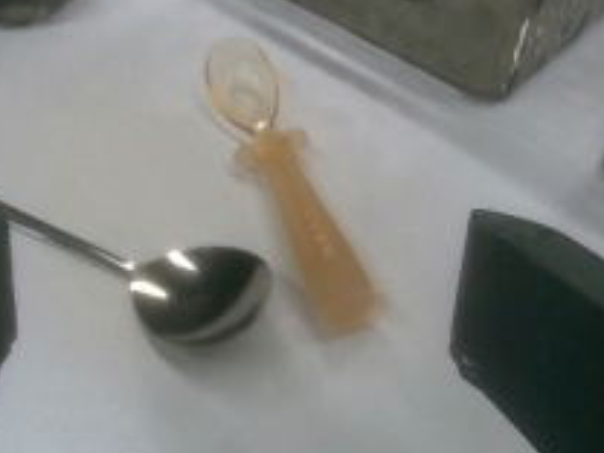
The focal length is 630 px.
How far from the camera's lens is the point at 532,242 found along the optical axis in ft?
0.306

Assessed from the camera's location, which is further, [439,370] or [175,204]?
[175,204]

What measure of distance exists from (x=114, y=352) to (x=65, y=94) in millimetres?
128

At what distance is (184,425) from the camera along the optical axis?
17.7 cm

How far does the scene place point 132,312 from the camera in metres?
0.197

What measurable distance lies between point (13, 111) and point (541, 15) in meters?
0.206

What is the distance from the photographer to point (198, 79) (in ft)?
0.871

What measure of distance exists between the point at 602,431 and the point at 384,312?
12.1cm

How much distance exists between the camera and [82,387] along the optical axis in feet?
0.595

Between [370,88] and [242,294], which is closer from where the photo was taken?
[242,294]

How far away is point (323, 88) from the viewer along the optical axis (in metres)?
0.263

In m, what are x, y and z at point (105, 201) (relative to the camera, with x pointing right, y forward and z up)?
(-0.072, 0.224, 0.009)

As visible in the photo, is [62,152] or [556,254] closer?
[556,254]

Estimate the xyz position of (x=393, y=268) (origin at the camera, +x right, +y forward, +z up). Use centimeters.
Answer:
(2.8, 21.1, -1.3)

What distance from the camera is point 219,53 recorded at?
0.276m

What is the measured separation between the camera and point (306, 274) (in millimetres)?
198

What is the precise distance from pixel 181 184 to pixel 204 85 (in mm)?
56

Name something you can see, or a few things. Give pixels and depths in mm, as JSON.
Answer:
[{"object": "amber plastic spoon", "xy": [288, 193], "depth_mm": 214}, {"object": "steel spoon", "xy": [143, 271], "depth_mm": 199}]
